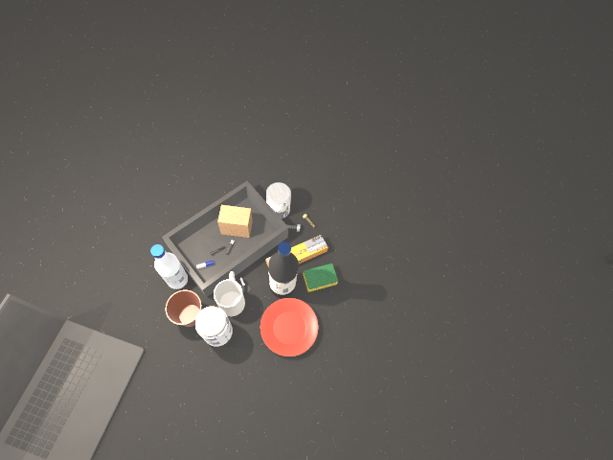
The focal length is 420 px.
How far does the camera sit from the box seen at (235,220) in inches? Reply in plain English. That's 47.1 inches.
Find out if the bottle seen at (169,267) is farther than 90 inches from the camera no
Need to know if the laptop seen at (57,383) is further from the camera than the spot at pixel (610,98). no
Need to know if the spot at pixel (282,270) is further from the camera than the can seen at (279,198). no
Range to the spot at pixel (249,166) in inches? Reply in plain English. It's 54.5 inches away.
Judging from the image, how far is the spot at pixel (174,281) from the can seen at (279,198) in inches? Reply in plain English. Around 14.6 inches, point to point.
